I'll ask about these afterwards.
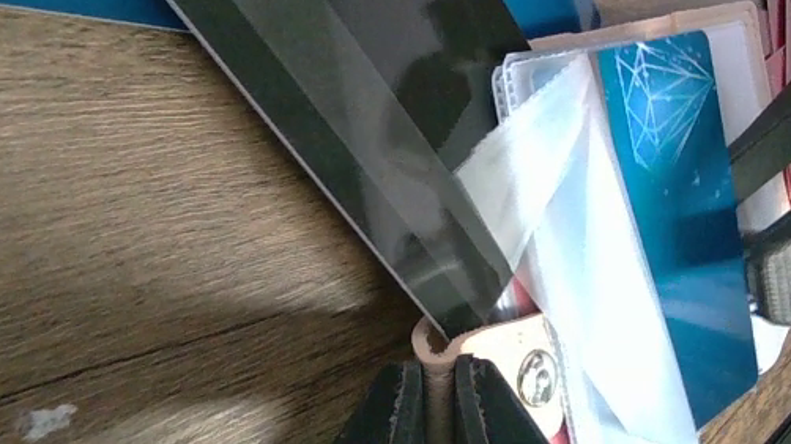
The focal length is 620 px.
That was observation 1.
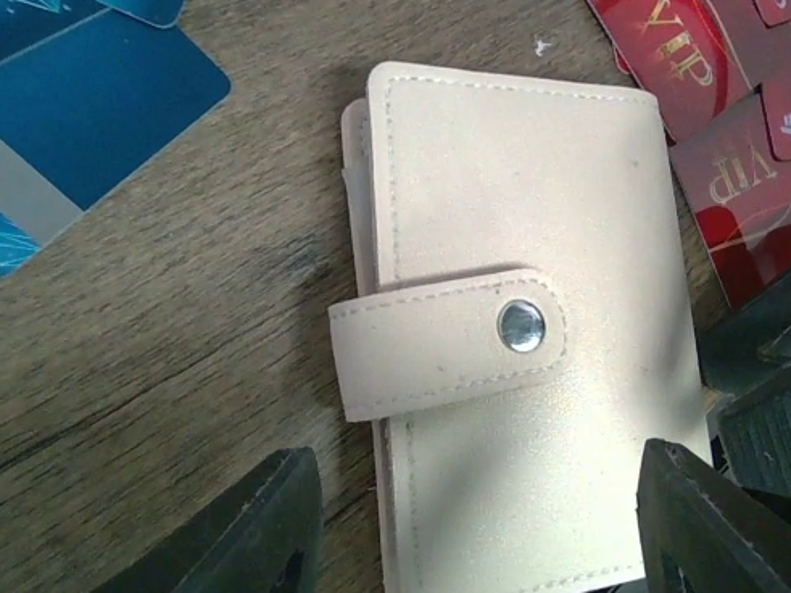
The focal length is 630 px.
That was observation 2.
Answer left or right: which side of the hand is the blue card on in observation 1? right
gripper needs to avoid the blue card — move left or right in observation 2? right
